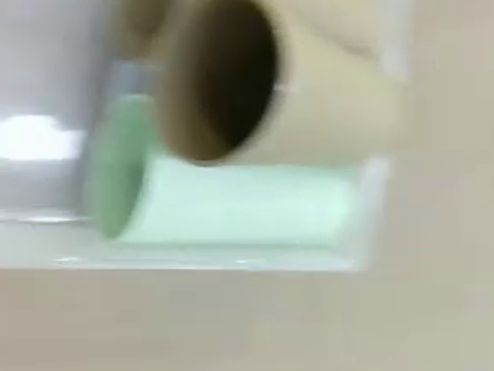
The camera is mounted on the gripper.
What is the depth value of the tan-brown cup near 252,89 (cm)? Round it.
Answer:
33 cm.
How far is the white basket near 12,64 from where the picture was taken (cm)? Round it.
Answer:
35 cm.
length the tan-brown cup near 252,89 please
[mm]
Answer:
125 mm.
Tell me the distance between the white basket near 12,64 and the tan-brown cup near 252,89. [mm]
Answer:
149 mm.
